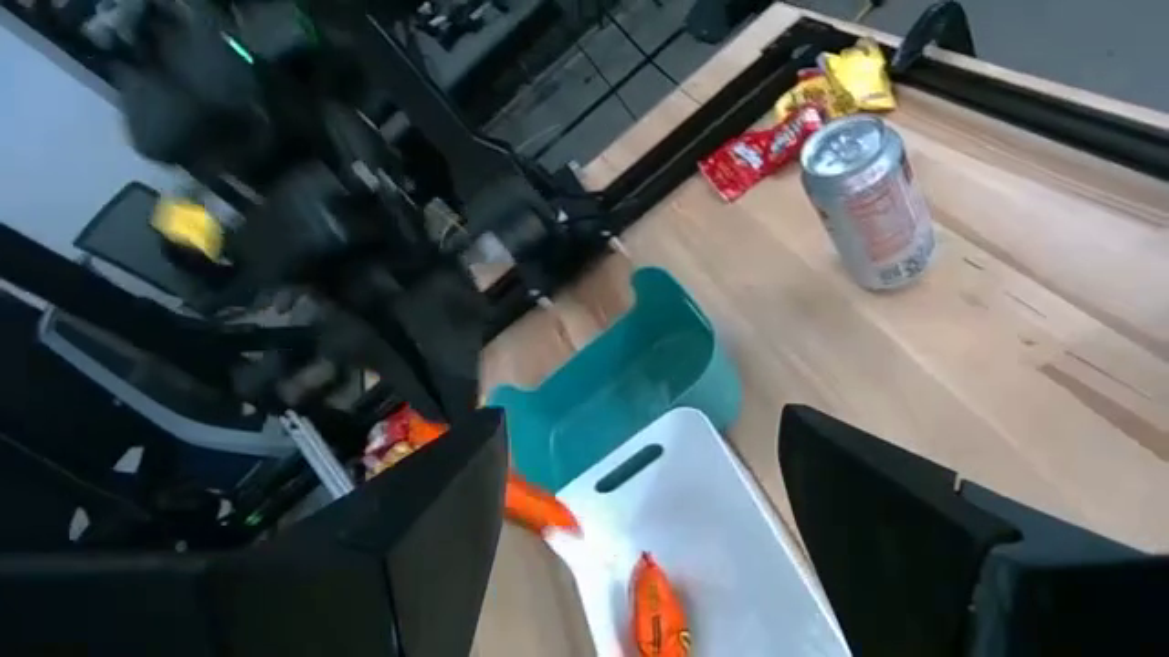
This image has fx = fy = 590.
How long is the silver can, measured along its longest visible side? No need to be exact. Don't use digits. thirteen centimetres
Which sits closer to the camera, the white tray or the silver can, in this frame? the silver can
